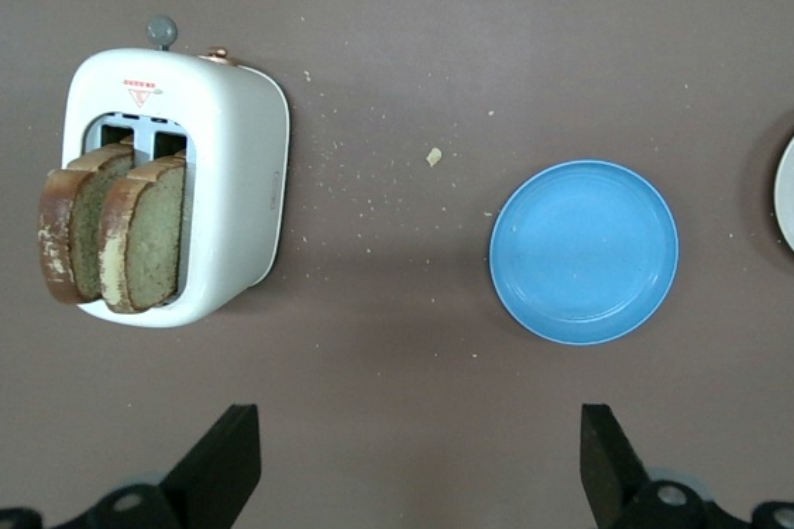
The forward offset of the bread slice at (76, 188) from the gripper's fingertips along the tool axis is 20 cm.
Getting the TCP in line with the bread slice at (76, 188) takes 24 cm to the left and 6 cm up.
